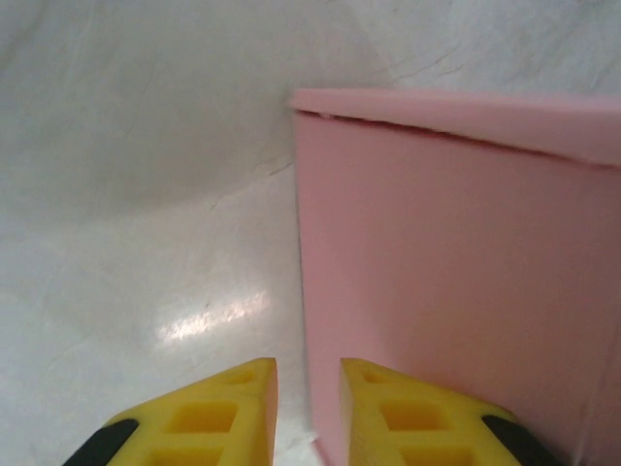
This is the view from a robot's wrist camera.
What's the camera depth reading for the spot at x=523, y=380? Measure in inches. 2.6
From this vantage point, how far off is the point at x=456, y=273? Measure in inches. 3.1
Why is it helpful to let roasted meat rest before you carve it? Resting helps the meat keep more of its juices when it is cut.
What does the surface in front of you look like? It is a shiny, pale grey surface with faint marble-like markings.
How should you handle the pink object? Grip it gently by an edge so that you don't bend or dent it.
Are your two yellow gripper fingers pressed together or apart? Apart, with a gap
